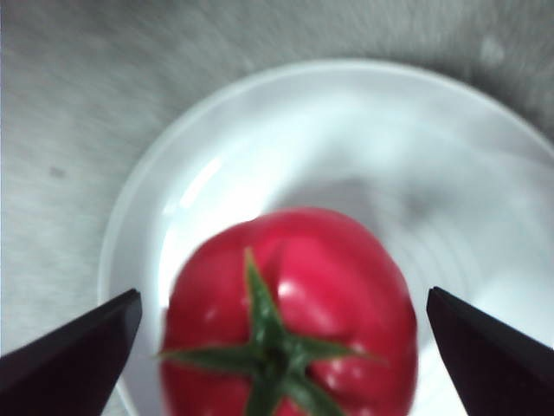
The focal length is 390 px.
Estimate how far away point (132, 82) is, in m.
0.171
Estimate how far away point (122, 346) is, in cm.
11.1
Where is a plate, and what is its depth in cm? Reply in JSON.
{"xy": [395, 146], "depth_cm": 14.1}
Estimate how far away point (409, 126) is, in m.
0.137
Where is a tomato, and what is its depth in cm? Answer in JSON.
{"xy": [291, 318], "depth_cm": 9.3}
